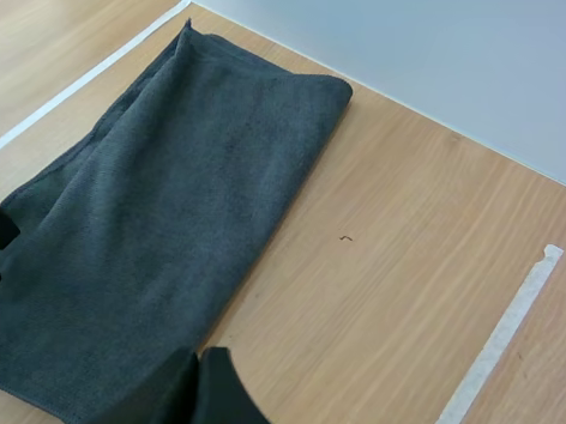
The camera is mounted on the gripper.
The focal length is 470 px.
**Question:** Estimate how far from the lens the point at (247, 180) is.
A. 165 millimeters B. 255 millimeters C. 394 millimeters
**Answer:** C

**Question:** camera to the towel at (168, 209) distance pls
A. 379 millimeters B. 270 millimeters C. 532 millimeters D. 748 millimeters
**Answer:** A

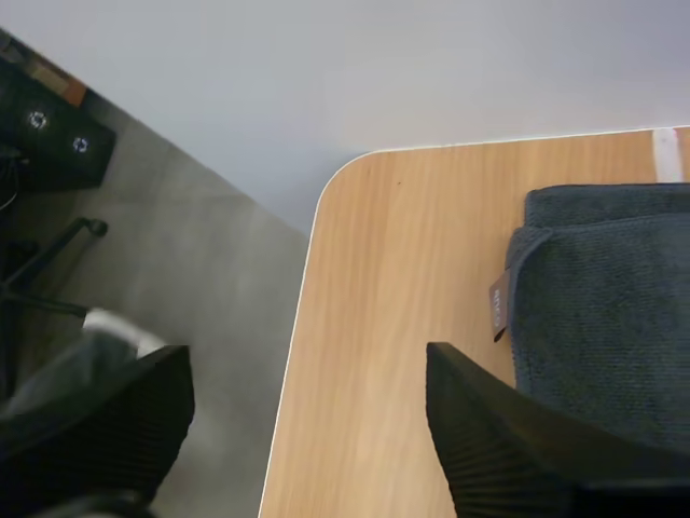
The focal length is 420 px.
**Question:** Estimate how far from the lens the light wooden table at (377, 325) is.
A. 129 millimeters B. 266 millimeters
**Answer:** B

**Question:** camera to the point at (273, 336) distance pls
A. 550 millimeters B. 2208 millimeters C. 1102 millimeters
**Answer:** C

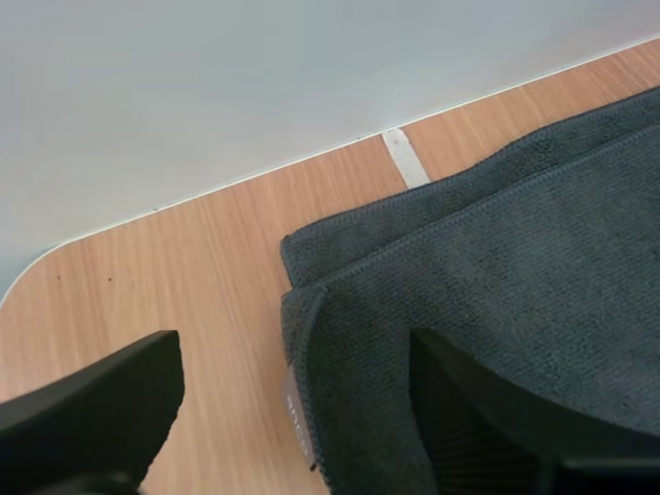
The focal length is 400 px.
**Question:** Estimate how far from the lens the small grey label at (297, 414) is.
A. 142 millimeters B. 242 millimeters
**Answer:** A

**Question:** camera to the point at (275, 176) distance pls
A. 46 millimeters B. 96 millimeters C. 201 millimeters
**Answer:** C

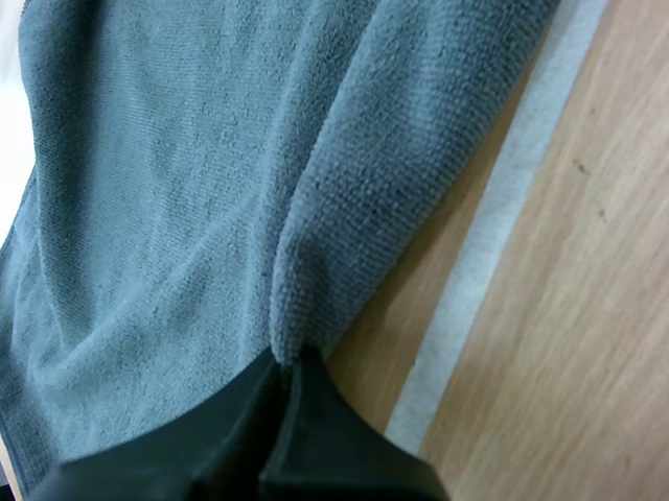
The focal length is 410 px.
**Question:** Estimate how far from the lens the tape strip at (491, 240) is.
A. 115 millimeters B. 72 millimeters
**Answer:** A

**Question:** camera to the point at (83, 342) distance pls
A. 145 millimeters B. 221 millimeters C. 339 millimeters D. 94 millimeters
**Answer:** B

